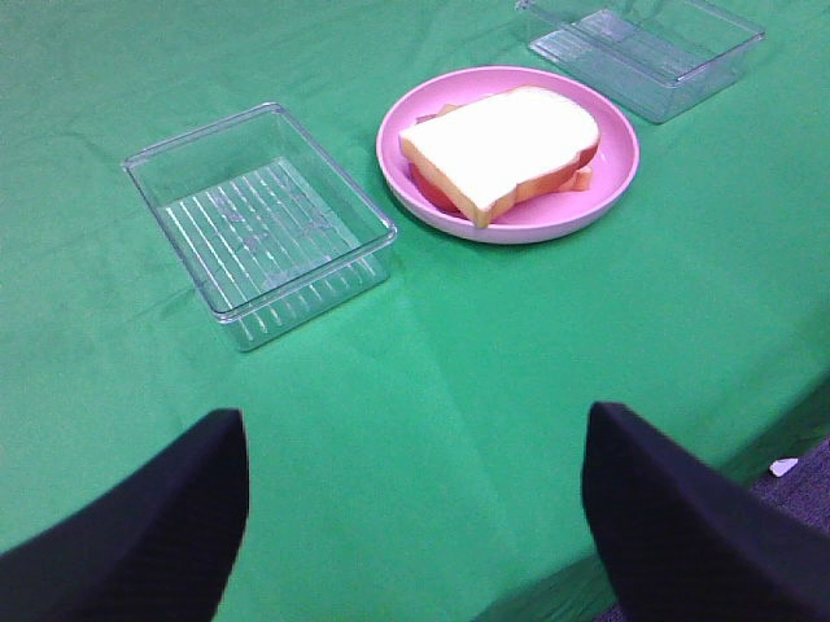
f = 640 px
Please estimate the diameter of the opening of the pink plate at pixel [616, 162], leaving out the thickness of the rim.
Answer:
18.8 cm
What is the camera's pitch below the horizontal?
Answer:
52 degrees
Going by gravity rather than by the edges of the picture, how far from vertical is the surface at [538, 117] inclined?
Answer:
87 degrees
